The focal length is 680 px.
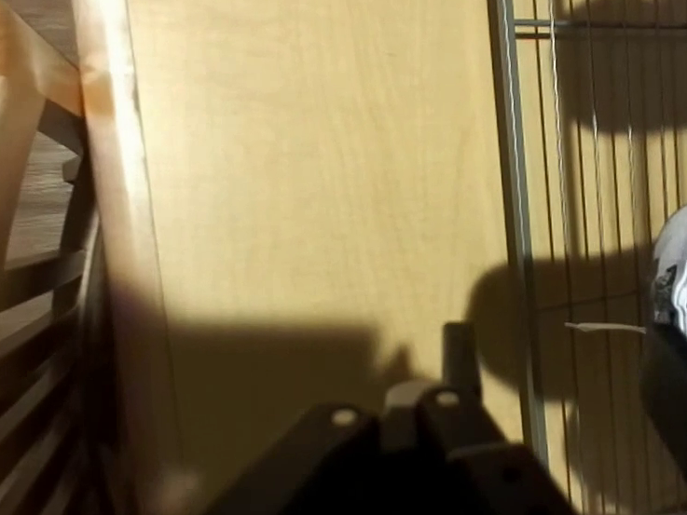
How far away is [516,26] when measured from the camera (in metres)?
0.472

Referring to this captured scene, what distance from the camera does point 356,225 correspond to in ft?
1.445

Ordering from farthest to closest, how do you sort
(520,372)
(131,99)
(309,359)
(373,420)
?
(520,372) > (309,359) > (131,99) > (373,420)

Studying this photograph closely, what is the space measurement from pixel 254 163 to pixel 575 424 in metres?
0.306

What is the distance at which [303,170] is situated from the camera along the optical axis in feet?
1.404

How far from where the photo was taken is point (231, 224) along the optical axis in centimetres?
41.5

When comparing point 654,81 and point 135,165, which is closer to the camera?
point 135,165

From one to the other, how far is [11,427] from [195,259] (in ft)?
0.464

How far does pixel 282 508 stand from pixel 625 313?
481 millimetres

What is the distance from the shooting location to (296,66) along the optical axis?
0.424 meters

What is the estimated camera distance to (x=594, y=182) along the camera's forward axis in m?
0.501

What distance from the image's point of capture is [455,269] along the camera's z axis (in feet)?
1.527

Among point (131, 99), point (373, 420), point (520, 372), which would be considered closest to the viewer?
point (373, 420)

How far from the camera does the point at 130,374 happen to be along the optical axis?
405 millimetres

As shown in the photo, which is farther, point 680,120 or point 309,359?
point 680,120

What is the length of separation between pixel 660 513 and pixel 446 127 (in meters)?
0.369

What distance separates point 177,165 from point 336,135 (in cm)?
9.6

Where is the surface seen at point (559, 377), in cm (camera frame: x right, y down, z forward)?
(16.3, 9.1, 49.7)

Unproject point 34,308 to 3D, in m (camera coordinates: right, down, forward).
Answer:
(-0.199, 0.034, 0.476)

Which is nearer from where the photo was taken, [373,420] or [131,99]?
[373,420]

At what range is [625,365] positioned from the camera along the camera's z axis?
0.518 metres

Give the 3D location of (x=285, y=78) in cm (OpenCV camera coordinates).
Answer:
(-3.3, -10.7, 42.3)

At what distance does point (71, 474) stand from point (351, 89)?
14.35 inches
